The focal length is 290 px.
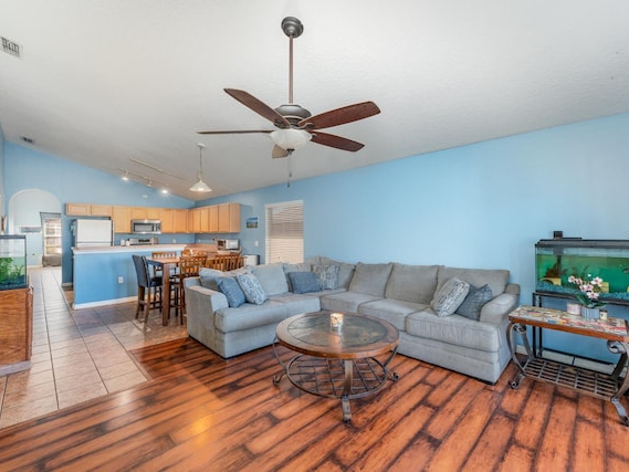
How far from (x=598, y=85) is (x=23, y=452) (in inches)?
192

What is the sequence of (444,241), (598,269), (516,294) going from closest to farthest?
(598,269) → (516,294) → (444,241)

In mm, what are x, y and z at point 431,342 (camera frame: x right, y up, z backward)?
(1210, -1094, -3015)

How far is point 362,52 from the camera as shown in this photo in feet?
7.56

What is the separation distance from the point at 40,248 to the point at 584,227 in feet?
49.3

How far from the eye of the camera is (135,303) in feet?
18.1

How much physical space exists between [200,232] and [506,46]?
317 inches

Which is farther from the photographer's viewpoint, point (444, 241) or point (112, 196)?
point (112, 196)

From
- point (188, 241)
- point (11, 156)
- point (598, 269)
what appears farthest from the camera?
point (188, 241)

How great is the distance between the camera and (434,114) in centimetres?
307

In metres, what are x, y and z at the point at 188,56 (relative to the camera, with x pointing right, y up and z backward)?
(-1.15, 1.64, -2.68)

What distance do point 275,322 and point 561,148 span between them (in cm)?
361

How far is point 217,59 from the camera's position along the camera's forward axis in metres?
2.65

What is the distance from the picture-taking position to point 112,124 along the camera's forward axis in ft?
14.9

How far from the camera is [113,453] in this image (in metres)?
1.79

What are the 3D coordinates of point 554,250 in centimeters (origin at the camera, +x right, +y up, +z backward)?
(242, -14, -294)

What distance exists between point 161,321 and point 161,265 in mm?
828

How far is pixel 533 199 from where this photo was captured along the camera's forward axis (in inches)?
126

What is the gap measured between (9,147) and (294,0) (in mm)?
8320

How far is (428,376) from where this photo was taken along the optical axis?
2.79 metres

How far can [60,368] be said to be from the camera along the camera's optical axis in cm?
292

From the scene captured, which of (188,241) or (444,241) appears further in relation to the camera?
(188,241)
